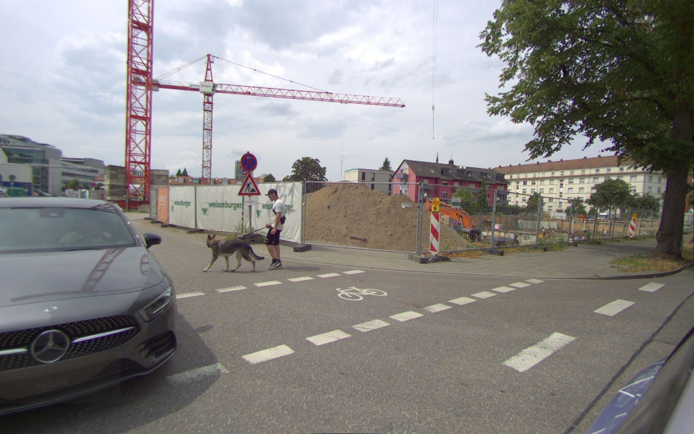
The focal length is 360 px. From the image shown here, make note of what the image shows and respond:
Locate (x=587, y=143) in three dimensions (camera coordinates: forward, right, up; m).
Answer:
(14.51, 9.90, 2.70)

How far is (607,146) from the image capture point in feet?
45.8

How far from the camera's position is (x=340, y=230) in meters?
15.3

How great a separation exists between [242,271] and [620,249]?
1528 centimetres

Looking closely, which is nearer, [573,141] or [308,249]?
[308,249]

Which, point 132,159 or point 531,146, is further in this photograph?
point 132,159

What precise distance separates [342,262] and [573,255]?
8.03 metres

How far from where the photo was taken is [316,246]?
11.2 meters

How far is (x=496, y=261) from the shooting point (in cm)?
957

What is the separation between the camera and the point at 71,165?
70.8 metres

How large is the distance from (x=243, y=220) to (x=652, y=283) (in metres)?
11.6

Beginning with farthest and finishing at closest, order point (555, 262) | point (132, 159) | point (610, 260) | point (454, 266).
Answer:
point (132, 159), point (610, 260), point (555, 262), point (454, 266)

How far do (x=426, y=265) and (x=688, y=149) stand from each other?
429 inches

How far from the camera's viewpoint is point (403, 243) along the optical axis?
49.8ft

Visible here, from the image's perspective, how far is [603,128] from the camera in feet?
43.3

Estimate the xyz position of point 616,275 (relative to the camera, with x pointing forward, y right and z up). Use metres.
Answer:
(8.47, 6.46, -1.42)

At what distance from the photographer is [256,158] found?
11995mm

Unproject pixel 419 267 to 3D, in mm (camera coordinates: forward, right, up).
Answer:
(8349, 1787, -1227)

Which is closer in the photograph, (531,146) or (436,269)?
(436,269)

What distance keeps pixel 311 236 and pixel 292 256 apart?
4371 millimetres

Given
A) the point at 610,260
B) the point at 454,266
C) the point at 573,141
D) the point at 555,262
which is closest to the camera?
the point at 454,266

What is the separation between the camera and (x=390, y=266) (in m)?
8.33

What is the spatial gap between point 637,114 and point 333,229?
12.4 metres
